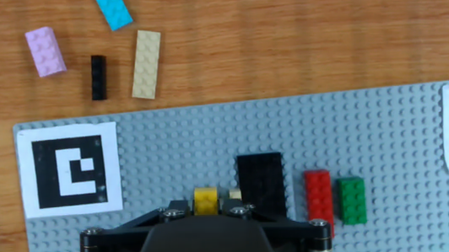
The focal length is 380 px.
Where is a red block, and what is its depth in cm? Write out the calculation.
Pixel: (316, 177)
Edges: (307, 204), (332, 202)
Size in the image = √((332 − 307)² + (204 − 202)²) = 25 px
True size ≈ 1.7 cm
Distance from the camera = focal length × true size ÷ size in the image = 380 × 1.7 ÷ 25 = 25.8 cm
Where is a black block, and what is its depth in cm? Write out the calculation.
Pixel: (262, 187)
Edges: (240, 187), (283, 184)
Size in the image = √((283 − 240)² + (187 − 184)²) = 43 px
True size ≈ 3.1 cm
Distance from the camera = focal length × true size ÷ size in the image = 380 × 3.1 ÷ 43 = 27.4 cm
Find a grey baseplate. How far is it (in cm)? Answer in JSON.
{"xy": [363, 133], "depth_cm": 28.0}
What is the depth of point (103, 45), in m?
0.277
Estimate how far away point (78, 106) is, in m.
0.280
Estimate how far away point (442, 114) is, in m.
0.279
